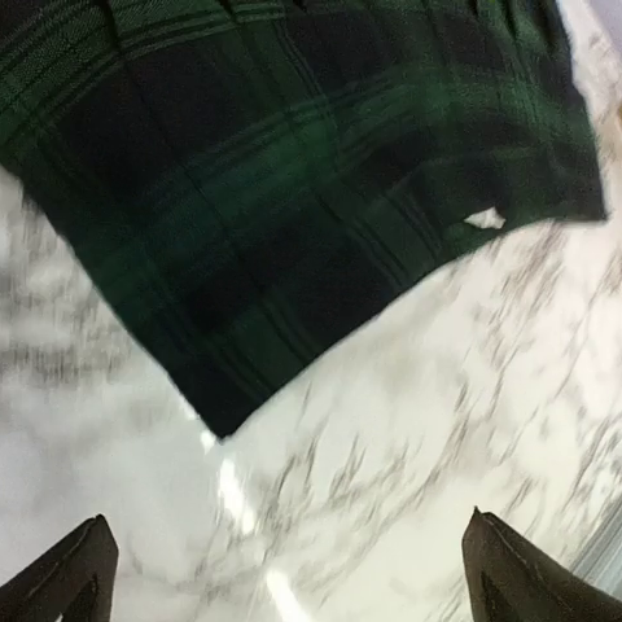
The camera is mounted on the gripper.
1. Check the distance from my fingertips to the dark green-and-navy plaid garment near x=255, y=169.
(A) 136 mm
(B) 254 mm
(A)
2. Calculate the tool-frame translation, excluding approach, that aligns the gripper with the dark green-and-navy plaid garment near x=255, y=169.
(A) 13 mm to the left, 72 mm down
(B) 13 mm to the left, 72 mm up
(B)
